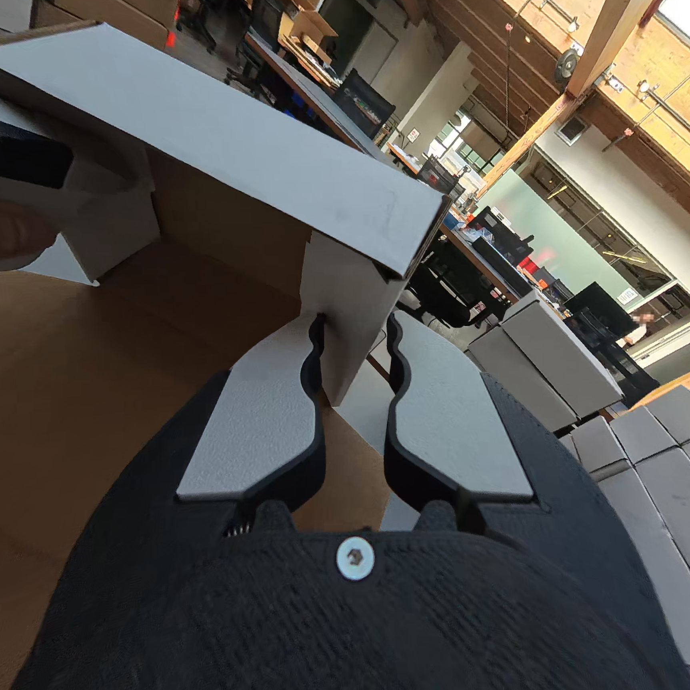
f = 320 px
Does the camera see the spot at (154, 176) at a greater distance than the spot at (403, 432)? Answer yes or no.
yes
Tell me which of the spot at (637, 373) and the spot at (553, 50) sits nearer to the lens.
the spot at (637, 373)
Give me the range from the camera to the spot at (507, 327). Answer in millimetres.
417 millimetres
